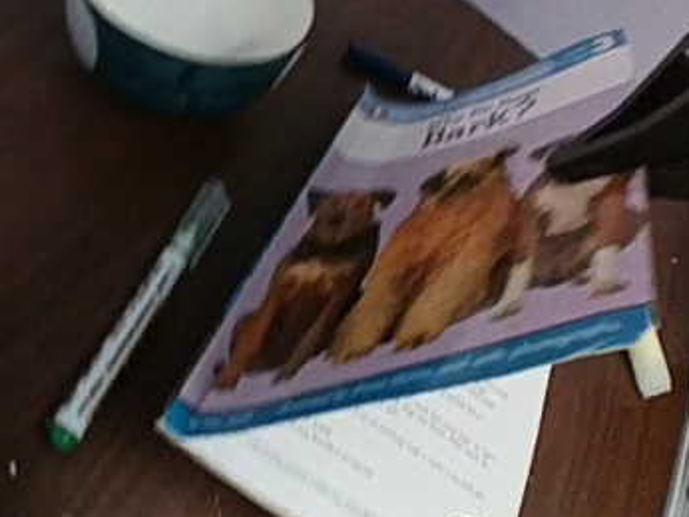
Distance of the surface at (90, 508) relative to the surface at (612, 94) in centimetres?
=> 23.3 cm
Could you estimate how far the surface at (307, 181) is from the camera in centimetres?
=> 31.1 cm
Do you think the surface at (90, 508) or the surface at (474, 10) is closer to the camera?
=> The surface at (90, 508)
What's the camera's distance to the surface at (42, 154) in centimetres?
=> 26.8 cm
